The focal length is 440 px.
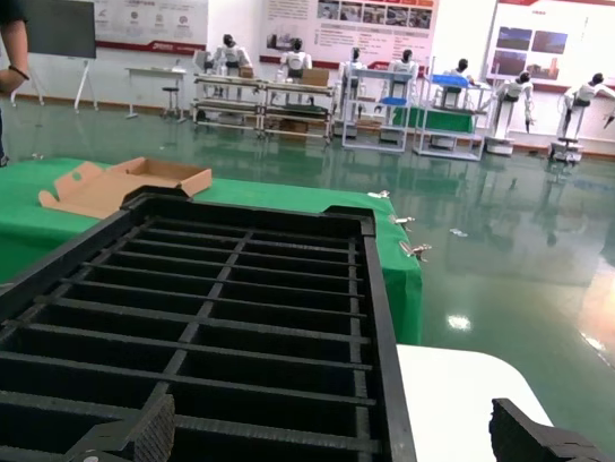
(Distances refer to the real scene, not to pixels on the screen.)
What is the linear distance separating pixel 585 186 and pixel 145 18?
735.3 cm

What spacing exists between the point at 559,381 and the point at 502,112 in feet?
21.377

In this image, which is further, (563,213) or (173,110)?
(173,110)

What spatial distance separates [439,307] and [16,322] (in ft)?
7.447

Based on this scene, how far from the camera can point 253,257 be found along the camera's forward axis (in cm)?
53.1

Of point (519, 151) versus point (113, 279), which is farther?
point (519, 151)

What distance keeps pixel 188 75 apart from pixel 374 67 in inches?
127.32

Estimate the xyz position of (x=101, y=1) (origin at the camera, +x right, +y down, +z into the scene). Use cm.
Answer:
(-350.8, -389.1, 733.2)

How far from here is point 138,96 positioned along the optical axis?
25.047ft

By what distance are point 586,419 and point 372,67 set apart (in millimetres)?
7054

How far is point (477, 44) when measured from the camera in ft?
25.154

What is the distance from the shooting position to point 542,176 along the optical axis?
20.615 ft

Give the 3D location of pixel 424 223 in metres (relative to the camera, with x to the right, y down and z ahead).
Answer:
(0.978, -0.063, 3.715)

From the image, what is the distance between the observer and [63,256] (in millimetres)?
438

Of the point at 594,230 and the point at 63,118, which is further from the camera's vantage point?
the point at 63,118

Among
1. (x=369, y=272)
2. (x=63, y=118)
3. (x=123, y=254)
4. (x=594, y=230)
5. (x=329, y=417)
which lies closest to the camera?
(x=329, y=417)

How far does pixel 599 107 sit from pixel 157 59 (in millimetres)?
7998

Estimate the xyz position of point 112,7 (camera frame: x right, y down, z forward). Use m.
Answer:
(-3.328, -3.810, 7.368)

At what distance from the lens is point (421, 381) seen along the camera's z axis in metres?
0.503

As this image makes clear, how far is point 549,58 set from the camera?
304.50 inches

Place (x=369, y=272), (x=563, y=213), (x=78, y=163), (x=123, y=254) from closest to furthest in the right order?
(x=369, y=272)
(x=123, y=254)
(x=78, y=163)
(x=563, y=213)

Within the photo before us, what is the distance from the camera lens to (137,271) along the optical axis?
46.4 centimetres

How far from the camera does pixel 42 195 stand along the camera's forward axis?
1046 mm
